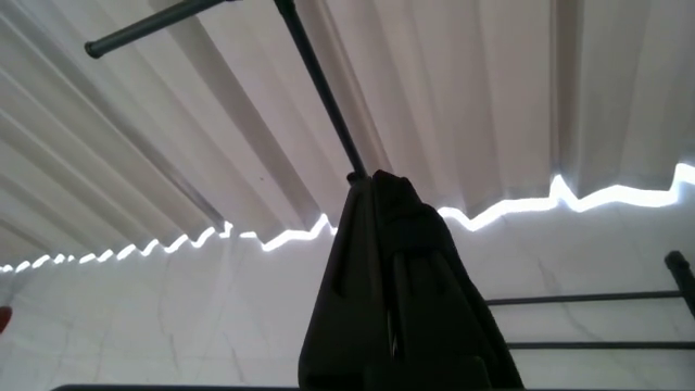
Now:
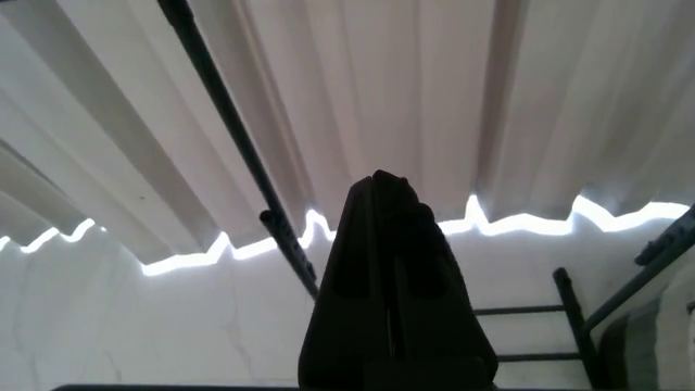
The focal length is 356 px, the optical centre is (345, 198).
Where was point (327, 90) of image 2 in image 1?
[401, 81]
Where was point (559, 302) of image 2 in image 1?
[675, 287]
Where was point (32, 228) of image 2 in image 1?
[171, 233]
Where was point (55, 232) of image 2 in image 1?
[186, 238]
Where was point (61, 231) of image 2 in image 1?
[189, 238]
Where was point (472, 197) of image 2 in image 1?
[556, 174]
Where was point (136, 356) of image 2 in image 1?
[249, 336]
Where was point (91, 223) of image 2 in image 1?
[212, 231]
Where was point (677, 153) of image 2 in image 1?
out of view
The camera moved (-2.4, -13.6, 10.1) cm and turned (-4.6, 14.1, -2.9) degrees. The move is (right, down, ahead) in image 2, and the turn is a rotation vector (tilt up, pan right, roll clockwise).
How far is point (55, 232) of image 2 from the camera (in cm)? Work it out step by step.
Match in image 1: (186, 238)
Lens distortion: small
Corrected for the turn = (186, 238) rotated by (4.6, -14.1, 2.9) degrees = (65, 201)
Disparity in y = 201 - 232 = -31 px
Pixels from centre = 201 - 198 = 3 px
Depth = (focal length * move down - pixels from centre * move ahead) / disparity = (356 * (-13.6) - 3 * 10.1) / (-31) = (-4841.6 - 30.3) / (-31) = -4871.9 / (-31) = 157.2 cm
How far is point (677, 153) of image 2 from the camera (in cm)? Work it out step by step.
Match in image 1: out of view, so can't triangulate
Depth by eye: about 94.1 cm
